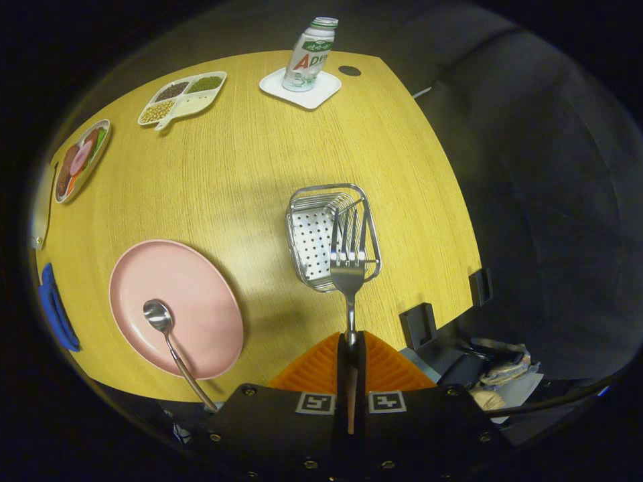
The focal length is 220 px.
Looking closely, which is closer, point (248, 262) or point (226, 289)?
point (226, 289)

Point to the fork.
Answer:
(348, 267)

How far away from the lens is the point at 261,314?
0.852 ft

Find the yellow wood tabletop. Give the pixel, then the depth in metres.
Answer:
(242, 167), 0.282 metres

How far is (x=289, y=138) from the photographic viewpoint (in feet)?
1.001

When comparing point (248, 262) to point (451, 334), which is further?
point (451, 334)

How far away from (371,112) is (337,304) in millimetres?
397

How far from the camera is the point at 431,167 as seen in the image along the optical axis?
14.22 inches

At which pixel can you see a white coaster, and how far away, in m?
(313,98), 0.319 m

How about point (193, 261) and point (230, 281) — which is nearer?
point (193, 261)

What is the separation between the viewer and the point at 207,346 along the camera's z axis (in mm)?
226

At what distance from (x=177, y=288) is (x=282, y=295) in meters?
0.141

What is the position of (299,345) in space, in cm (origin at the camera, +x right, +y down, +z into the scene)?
(-3.4, 16.0, 26.4)

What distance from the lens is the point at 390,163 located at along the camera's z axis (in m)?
0.340

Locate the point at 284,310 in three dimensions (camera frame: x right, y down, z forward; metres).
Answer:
(-0.050, 0.101, 0.267)

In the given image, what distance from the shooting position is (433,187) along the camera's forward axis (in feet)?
1.161

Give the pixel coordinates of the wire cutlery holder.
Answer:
[328,230]

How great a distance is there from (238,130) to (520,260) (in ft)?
2.752

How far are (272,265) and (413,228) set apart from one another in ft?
0.736

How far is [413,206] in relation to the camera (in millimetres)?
336

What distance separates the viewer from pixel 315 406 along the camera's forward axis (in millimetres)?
58
